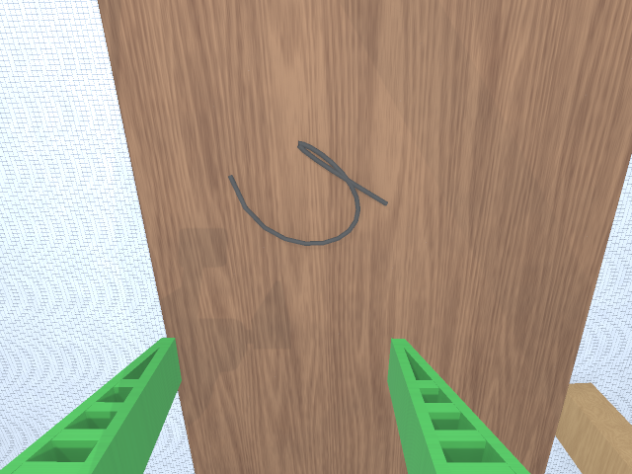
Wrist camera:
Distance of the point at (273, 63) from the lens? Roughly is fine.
37 centimetres.
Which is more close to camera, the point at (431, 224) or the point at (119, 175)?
The nearer one is the point at (431, 224).
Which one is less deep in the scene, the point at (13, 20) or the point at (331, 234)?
The point at (331, 234) is closest.
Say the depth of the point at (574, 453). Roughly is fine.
I'd estimate 153 centimetres.
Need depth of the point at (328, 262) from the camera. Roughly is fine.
Its depth is about 45 centimetres.
